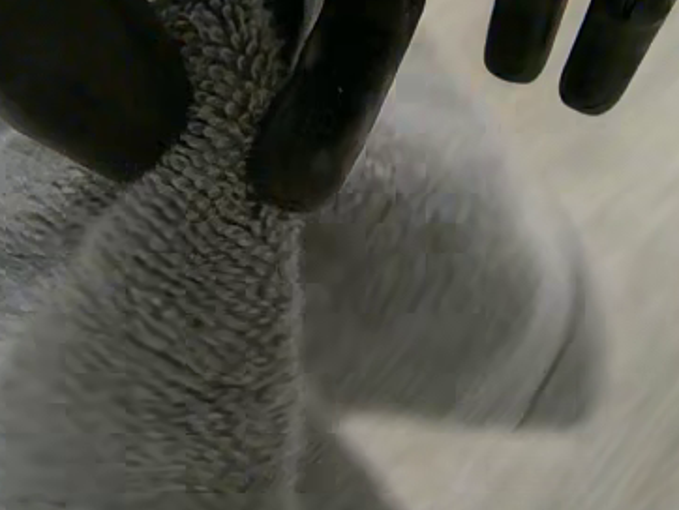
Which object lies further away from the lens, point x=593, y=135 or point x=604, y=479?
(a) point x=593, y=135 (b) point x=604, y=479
a
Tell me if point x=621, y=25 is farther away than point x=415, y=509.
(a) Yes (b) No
b
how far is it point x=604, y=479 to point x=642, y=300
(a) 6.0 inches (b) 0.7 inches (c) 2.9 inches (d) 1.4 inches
a
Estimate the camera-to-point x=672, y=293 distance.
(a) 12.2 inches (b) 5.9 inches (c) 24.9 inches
c
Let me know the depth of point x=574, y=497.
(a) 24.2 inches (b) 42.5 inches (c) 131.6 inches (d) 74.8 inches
a
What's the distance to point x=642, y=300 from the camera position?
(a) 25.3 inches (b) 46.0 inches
a
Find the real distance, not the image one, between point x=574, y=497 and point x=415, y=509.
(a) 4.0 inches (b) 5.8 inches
b
